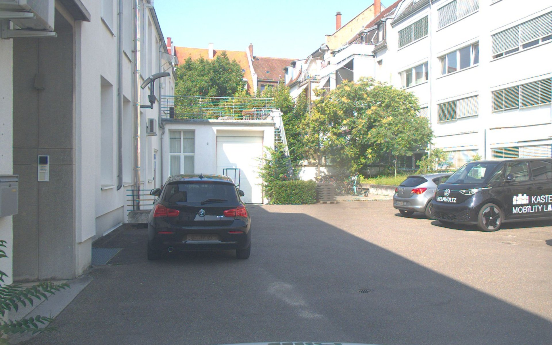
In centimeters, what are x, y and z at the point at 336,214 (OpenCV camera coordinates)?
(199, 153, 1658)

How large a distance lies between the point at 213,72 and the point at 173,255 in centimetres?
4634

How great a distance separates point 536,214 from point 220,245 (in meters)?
9.60

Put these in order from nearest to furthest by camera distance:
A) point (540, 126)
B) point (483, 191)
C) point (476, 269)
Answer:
point (476, 269)
point (483, 191)
point (540, 126)

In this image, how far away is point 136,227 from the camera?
11856mm

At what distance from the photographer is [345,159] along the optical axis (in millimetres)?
33240

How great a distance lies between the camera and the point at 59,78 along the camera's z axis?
6229 mm

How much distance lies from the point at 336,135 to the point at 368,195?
659 cm

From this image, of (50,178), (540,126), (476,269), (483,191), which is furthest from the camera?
(540,126)

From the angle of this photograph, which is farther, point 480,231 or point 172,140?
point 172,140

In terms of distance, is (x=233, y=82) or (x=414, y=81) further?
(x=233, y=82)

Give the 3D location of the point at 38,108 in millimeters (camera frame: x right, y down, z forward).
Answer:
(-3231, -778, 6212)

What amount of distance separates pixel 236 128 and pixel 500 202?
45.8 feet

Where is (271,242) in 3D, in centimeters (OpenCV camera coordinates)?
(-20, 151, 1012)

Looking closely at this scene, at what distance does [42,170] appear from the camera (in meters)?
6.18

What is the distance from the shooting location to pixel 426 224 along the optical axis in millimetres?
13868

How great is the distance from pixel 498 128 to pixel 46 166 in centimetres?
2511

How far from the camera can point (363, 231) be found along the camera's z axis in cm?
1200

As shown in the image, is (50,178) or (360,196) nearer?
(50,178)

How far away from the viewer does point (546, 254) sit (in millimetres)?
8972

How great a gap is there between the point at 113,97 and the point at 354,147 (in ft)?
73.9

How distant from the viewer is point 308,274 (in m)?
7.15

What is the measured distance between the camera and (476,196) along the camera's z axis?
12.4 metres
